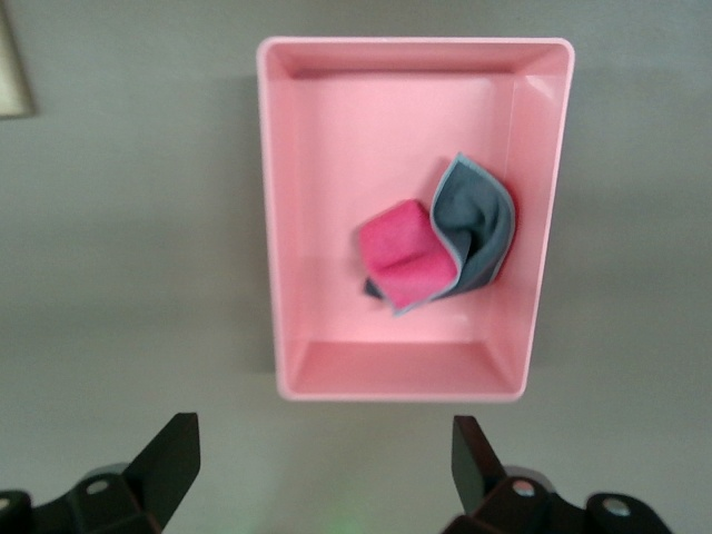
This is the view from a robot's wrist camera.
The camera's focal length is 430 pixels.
Query: What depth would a depth sensor at the camera report for the cloth at (x=438, y=246)?
Result: In camera coordinates, the cloth at (x=438, y=246) has a depth of 45.4cm.
Query: How much more remote from the camera is the pink bin at (x=313, y=334) than the surface at (x=506, y=396)?
Result: The camera's distance to the pink bin at (x=313, y=334) is greater than its distance to the surface at (x=506, y=396) by 8.2cm.
Query: How far into the scene is the surface at (x=221, y=205), counting from the camera?
Result: The distance from the camera to the surface at (x=221, y=205) is 46.3cm.
Query: How far are the cloth at (x=438, y=246) and the pink bin at (x=313, y=334) from each other?
Result: distance from the cloth at (x=438, y=246) to the pink bin at (x=313, y=334) is roughly 18.1cm
